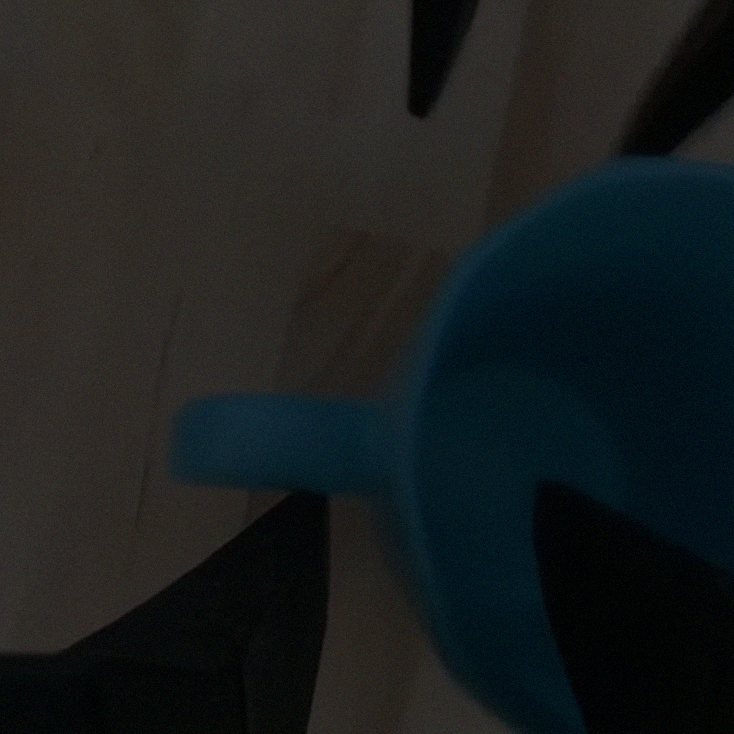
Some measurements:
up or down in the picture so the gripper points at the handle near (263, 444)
up
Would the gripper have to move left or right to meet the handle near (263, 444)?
left
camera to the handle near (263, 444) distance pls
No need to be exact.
4 in
